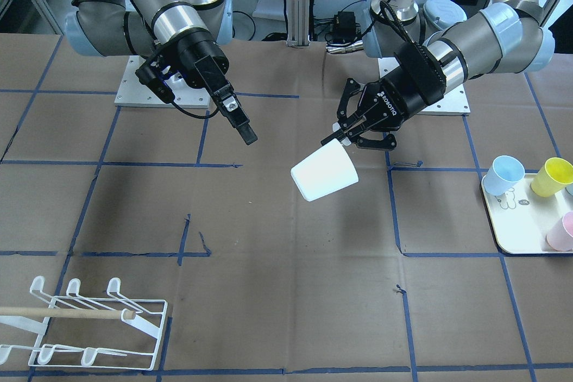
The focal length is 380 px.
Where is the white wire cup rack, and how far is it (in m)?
(136, 343), 0.745 m
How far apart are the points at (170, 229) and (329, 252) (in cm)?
36.9
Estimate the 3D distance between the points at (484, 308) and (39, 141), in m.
1.16
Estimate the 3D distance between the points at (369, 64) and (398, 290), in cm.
69.0
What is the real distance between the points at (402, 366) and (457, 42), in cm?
59.3
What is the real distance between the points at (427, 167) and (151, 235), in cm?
69.7
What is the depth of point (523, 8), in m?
0.64
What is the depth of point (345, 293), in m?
0.82
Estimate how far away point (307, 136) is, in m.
1.02
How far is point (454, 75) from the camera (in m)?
0.55
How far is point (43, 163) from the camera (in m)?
0.94
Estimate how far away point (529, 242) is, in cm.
89.7
